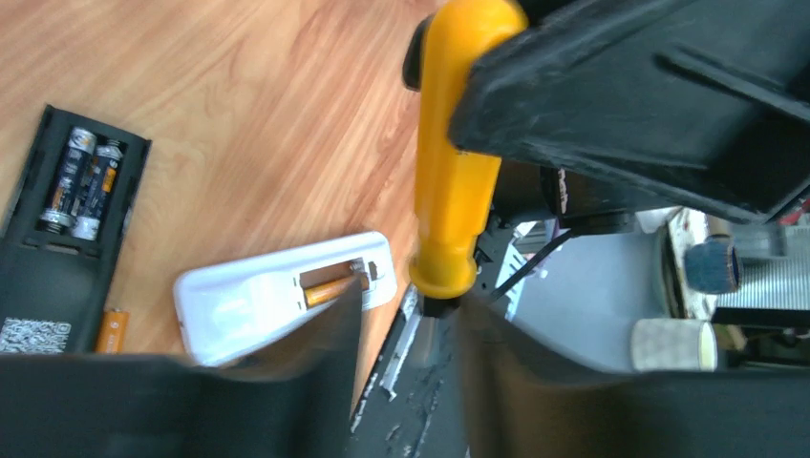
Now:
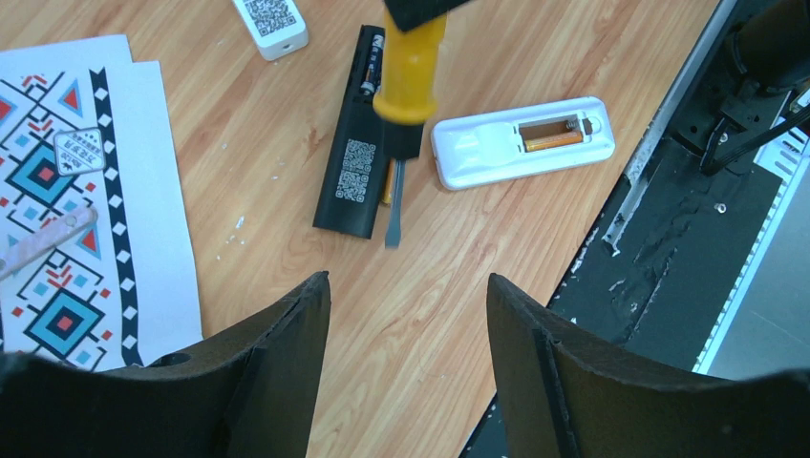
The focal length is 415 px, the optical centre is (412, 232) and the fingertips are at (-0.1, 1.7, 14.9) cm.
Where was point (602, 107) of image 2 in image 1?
[386, 245]
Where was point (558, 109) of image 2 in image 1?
[343, 250]
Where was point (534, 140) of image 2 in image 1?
[315, 289]
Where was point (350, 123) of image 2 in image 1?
[11, 285]
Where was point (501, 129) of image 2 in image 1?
[279, 282]
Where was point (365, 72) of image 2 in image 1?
[52, 191]
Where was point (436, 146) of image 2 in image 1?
[183, 309]
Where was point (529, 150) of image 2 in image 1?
[311, 304]
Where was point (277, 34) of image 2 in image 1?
out of view
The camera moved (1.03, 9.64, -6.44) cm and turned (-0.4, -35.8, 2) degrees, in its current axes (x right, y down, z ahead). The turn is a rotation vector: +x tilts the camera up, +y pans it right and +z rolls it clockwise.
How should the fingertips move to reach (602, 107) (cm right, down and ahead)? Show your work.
Same point in image 1: (386, 245)
Lens distortion: small
Without the rotation = (386, 245) rotated by (0.4, 35.8, -2) degrees = (674, 240)
Shift in y = 240 − 107 = 133 px
Pixels from centre = 240 − 232 = 8 px
Depth = (focal length × move down − pixels from centre × move ahead) / shift = (415 × 9.64 − 8 × (-6.44)) / 133 = (4000.6 − (-51.52)) / 133 = 4052.12 / 133 = 30.5 cm
Right of the camera ≈ 14.1 cm
Down from the camera ≈ -9.3 cm
From the fingertips = (right, down, depth) − fingertips = (14.1, -9.3, 30.5) − (-0.1, 1.7, 14.9) = (14.2, -11.0, 15.6) cm
Would closing now pinch that exact spot? no
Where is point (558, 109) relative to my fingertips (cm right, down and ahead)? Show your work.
Same point in image 1: (343, 250)
Lens distortion: small
Without the rotation = (343, 250) rotated by (0.4, 35.8, -2) degrees = (618, 246)
Shift in y = 246 − 109 = 137 px
Pixels from centre = 246 − 232 = 14 px
Depth = (focal length × move down − pixels from centre × move ahead) / shift = (415 × 9.64 − 14 × (-6.44)) / 137 = (4000.6 − (-90.16)) / 137 = 4090.76 / 137 = 29.9 cm
Right of the camera ≈ 10.6 cm
Down from the camera ≈ -9.0 cm
From the fingertips = (right, down, depth) − fingertips = (10.6, -9.0, 29.9) − (-0.1, 1.7, 14.9) = (10.7, -10.7, 15.0) cm
Would closing now pinch that exact spot? no
